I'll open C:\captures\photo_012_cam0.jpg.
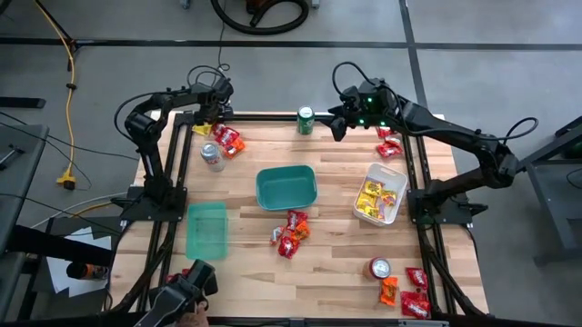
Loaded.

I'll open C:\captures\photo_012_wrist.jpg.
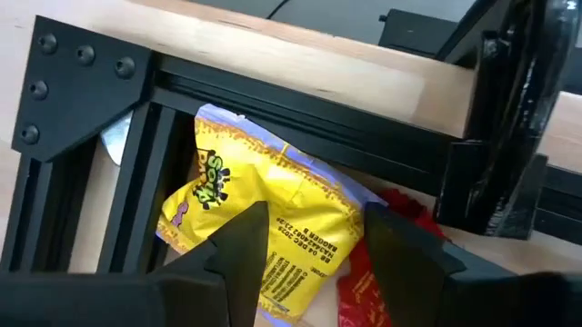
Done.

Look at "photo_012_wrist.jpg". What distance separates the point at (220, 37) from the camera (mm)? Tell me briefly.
Estimated at 113 millimetres.

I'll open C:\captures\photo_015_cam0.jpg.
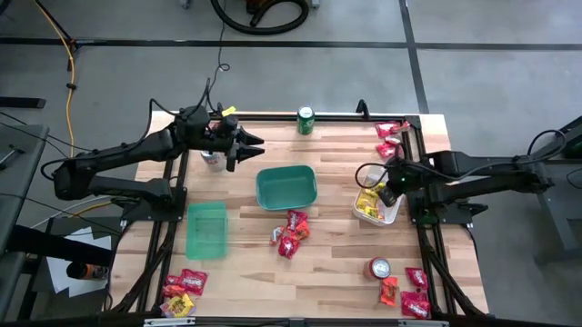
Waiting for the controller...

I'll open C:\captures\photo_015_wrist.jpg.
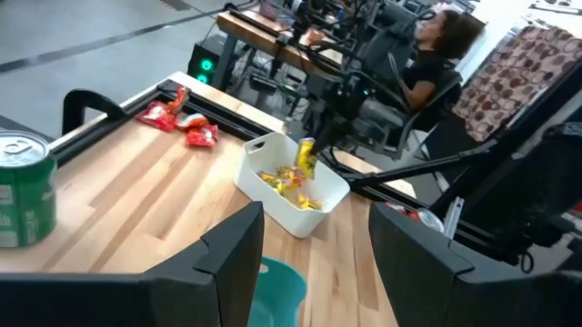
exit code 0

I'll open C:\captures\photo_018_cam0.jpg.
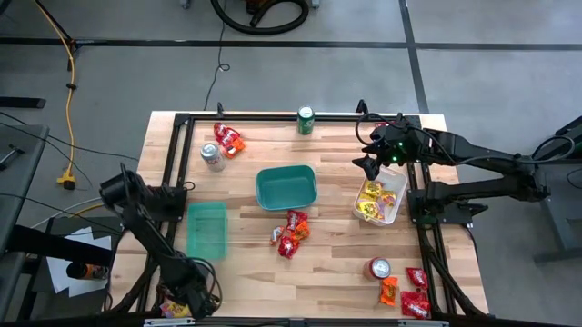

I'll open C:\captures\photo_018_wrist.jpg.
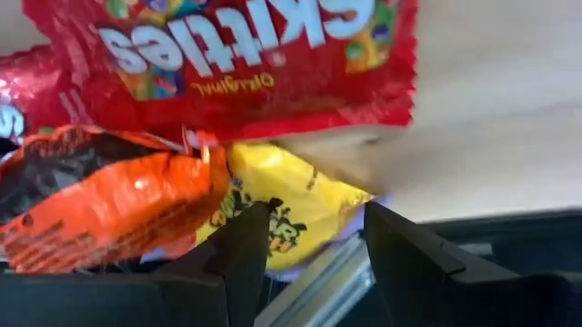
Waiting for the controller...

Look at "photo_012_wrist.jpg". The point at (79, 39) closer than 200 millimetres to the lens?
yes

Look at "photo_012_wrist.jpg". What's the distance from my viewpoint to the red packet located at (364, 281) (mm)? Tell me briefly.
About 108 millimetres from the camera.

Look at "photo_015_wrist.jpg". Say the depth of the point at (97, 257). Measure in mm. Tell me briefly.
356 millimetres.

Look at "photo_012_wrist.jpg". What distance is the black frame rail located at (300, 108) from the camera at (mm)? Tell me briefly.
100 millimetres.

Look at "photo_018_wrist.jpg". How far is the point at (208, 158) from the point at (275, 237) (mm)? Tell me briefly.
approx 50 millimetres

